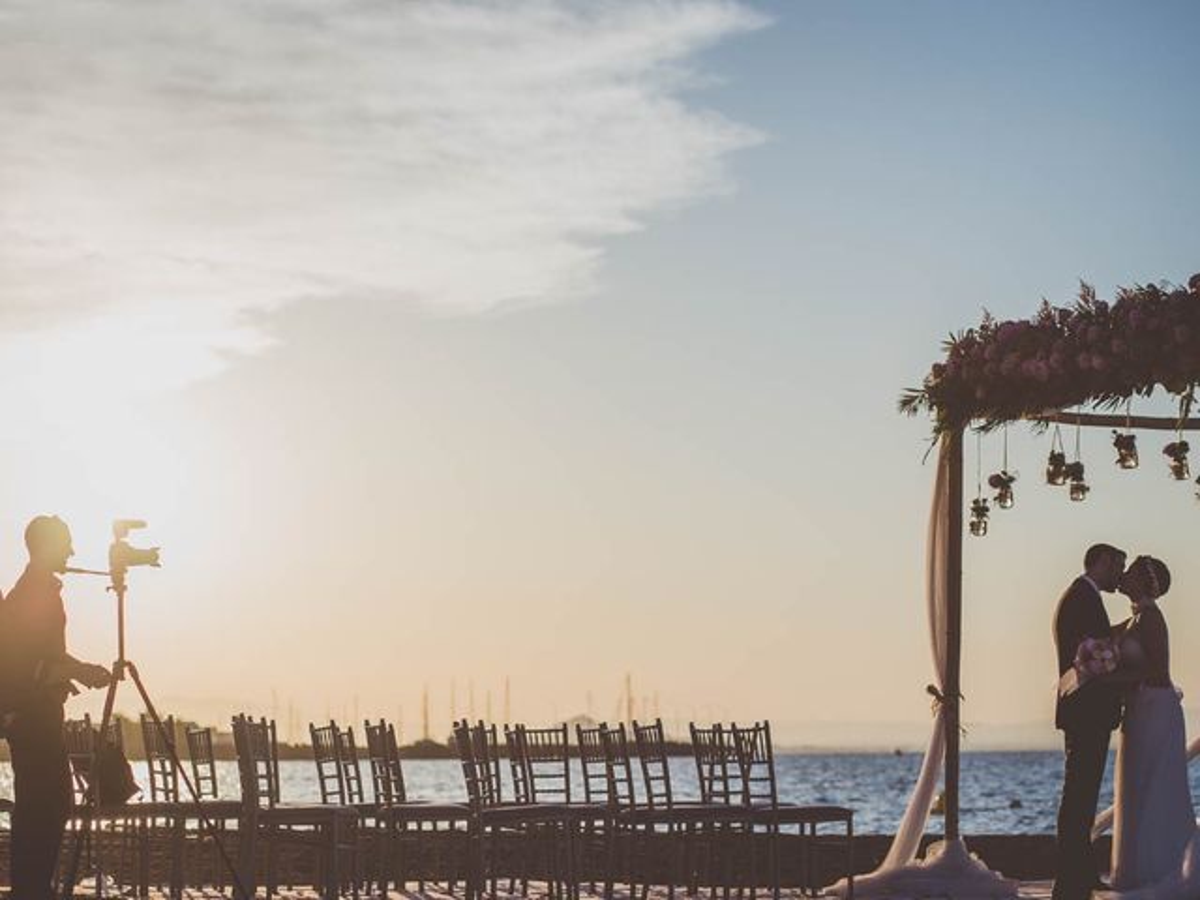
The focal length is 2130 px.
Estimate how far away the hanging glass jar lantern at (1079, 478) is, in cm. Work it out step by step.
Opposite edges: (1075, 460), (1080, 502)
Physical size: about 23.2 cm
Apparent size = sqrt((1080 - 1075)^2 + (502 - 460)^2) = 42 px
Depth = focal length * physical size / apparent size = 2130 * 23.2 / 42 = 1176.6 cm
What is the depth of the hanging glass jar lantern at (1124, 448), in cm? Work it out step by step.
Opposite edges: (1123, 432), (1128, 470)
Physical size: about 20.1 cm
Apparent size = sqrt((1128 - 1123)^2 + (470 - 432)^2) = 38 px
Depth = focal length * physical size / apparent size = 2130 * 20.1 / 38 = 1126.7 cm
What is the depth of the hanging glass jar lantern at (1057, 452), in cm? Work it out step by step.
Opposite edges: (1056, 425), (1056, 486)
Physical size: about 33.3 cm
Apparent size = 486 - 425 = 61 px
Depth = focal length * physical size / apparent size = 2130 * 33.3 / 61 = 1162.8 cm
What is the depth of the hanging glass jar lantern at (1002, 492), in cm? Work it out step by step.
Opposite edges: (1003, 470), (1003, 509)
Physical size: about 22.7 cm
Apparent size = 509 - 470 = 39 px
Depth = focal length * physical size / apparent size = 2130 * 22.7 / 39 = 1239.8 cm
